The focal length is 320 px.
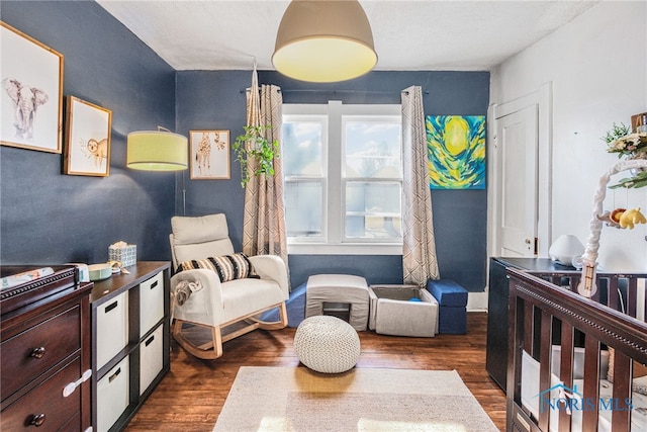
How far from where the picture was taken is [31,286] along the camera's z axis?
1061mm

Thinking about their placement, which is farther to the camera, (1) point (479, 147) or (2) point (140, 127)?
(1) point (479, 147)

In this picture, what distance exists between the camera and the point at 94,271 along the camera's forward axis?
170cm

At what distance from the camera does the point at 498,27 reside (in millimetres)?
2428

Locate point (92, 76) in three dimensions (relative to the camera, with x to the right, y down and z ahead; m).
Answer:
(-1.47, -0.89, 2.03)

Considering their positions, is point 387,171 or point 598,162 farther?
point 387,171

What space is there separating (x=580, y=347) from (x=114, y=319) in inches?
92.5

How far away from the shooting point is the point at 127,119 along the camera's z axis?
243 cm

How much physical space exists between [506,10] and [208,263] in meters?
2.89

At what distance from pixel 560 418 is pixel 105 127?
2.79m

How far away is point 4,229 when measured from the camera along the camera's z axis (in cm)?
146

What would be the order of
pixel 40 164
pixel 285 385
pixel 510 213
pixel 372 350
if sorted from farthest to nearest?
pixel 510 213 → pixel 372 350 → pixel 285 385 → pixel 40 164

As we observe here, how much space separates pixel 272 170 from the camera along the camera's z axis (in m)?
2.96

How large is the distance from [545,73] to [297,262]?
2.72 meters

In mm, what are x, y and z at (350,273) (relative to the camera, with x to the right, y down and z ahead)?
(282, 607, 3350)

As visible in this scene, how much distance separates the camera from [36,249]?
1.63 m

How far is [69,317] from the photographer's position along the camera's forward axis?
122 cm

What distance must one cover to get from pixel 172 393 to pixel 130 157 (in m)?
1.58

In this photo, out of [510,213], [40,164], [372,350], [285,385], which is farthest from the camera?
[510,213]

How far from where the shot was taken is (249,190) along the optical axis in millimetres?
3131

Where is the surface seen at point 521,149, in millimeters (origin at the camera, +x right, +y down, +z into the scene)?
(1740, -587, 2801)

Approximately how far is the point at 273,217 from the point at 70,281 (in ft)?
6.55

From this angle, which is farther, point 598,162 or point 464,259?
point 464,259
